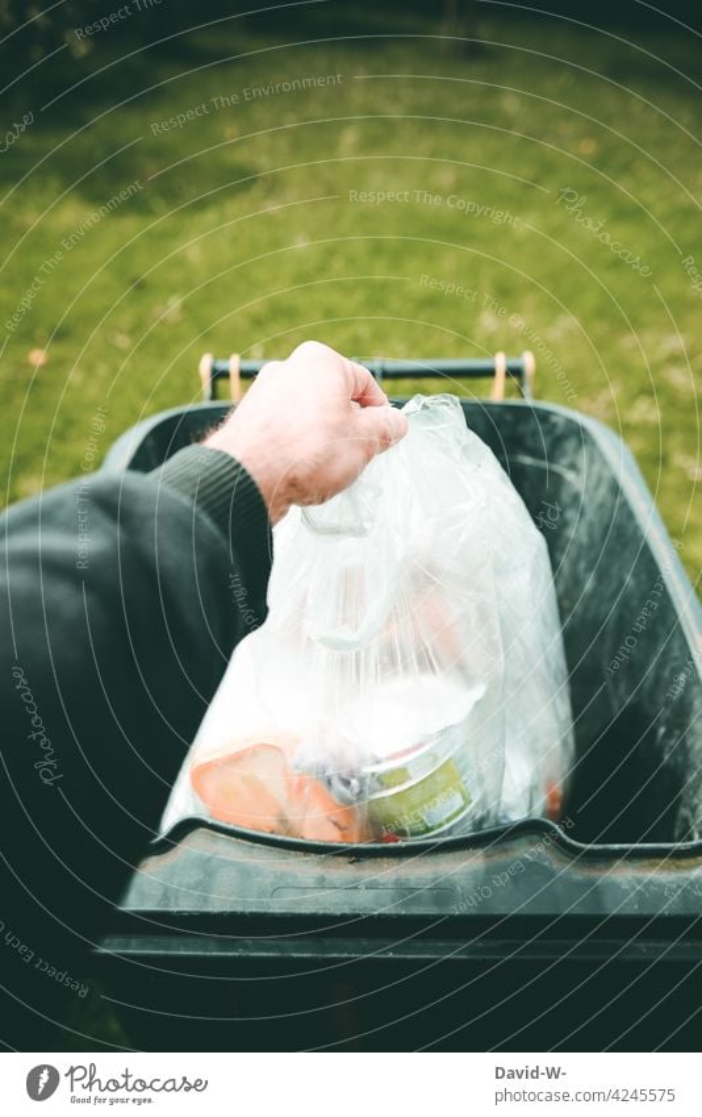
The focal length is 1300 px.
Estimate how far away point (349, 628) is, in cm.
91.6
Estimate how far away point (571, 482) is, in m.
1.154
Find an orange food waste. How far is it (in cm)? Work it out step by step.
Location: (272, 796)
Opposite edges: (193, 766), (364, 830)
Span in pixels = sqrt((364 - 193)^2 + (830 - 766)^2) = 183 px
Actual span: about 12.1 cm
Distance = focal length * actual span / span in pixels = 1300 * 12.1 / 183 = 86.0 cm
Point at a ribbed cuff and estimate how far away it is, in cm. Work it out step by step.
Location: (228, 511)
Opposite edges: (188, 446), (264, 617)
Span in pixels = sqrt((264 - 188)^2 + (617 - 446)^2) = 187 px
Actual span: about 10.4 cm
Distance = focal length * actual span / span in pixels = 1300 * 10.4 / 187 = 72.3 cm
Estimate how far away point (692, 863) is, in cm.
75.8
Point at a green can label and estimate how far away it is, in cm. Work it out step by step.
Location: (420, 803)
Opposite edges: (368, 819), (466, 788)
Span in pixels = sqrt((466 - 368)^2 + (819 - 788)^2) = 103 px
Actual span: about 6.7 cm
Distance = focal length * actual span / span in pixels = 1300 * 6.7 / 103 = 84.6 cm
